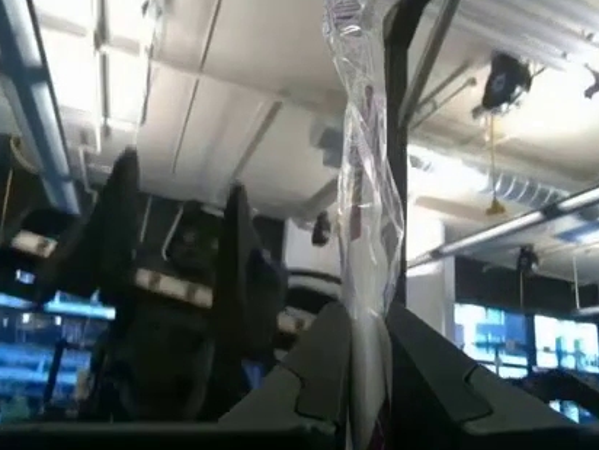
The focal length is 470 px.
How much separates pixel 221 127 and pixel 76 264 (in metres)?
3.396

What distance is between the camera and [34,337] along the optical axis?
3.636 m

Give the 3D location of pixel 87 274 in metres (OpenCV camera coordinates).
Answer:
(-0.098, 0.023, 0.224)

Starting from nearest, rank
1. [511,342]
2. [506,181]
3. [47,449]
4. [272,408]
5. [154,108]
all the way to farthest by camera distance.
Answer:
[47,449]
[272,408]
[506,181]
[154,108]
[511,342]

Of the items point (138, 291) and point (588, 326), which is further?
point (588, 326)

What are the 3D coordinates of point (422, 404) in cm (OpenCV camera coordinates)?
(2.0, 2.8, 7.3)

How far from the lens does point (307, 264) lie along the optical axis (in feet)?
15.471

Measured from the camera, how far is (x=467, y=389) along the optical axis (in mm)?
65

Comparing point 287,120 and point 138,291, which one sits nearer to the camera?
point 138,291

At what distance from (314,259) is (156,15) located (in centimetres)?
274.4

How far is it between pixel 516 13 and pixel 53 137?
252.0 cm

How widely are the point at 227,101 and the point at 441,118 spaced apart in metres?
1.440

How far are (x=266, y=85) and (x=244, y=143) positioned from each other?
70.2 cm

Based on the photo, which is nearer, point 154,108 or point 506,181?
point 506,181

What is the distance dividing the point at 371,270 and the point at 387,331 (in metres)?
0.016

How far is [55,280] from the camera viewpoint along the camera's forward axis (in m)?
0.222

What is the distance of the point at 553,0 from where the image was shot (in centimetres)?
183.2

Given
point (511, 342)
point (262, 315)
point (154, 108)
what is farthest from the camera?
point (511, 342)

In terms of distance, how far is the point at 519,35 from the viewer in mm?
1975

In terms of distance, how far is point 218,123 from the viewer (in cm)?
347.2

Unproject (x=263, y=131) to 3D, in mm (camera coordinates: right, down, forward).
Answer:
(-258, -686, 3522)

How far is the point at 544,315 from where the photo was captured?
4820 millimetres

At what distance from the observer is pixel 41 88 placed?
2387 millimetres
